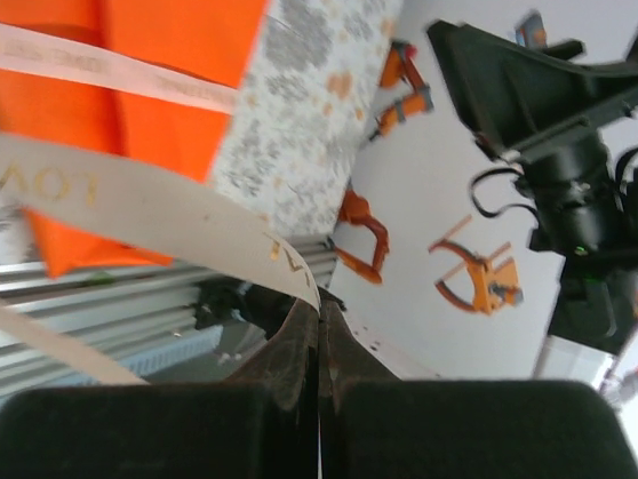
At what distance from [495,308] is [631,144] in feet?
1.111

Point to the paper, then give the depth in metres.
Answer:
(170, 42), 0.361 metres

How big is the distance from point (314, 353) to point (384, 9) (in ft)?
2.510

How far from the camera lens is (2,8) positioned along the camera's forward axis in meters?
0.255

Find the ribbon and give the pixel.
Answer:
(125,193)

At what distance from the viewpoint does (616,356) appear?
0.363 m

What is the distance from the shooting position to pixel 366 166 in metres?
0.907

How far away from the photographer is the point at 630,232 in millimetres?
331

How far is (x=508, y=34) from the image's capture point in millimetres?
783

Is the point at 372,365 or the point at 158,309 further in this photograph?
the point at 158,309

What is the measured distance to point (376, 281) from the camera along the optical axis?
0.907 meters

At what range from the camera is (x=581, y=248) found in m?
0.348

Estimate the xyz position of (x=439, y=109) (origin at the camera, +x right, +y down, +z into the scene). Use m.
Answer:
(0.225, -0.243, 0.840)

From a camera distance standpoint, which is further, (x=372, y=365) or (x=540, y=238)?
(x=540, y=238)

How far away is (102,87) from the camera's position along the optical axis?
0.316 m

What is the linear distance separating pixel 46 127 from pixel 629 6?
32.85 inches

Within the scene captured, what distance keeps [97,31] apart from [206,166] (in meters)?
0.157

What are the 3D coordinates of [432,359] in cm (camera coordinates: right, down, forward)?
(22.0, 23.2, 86.1)
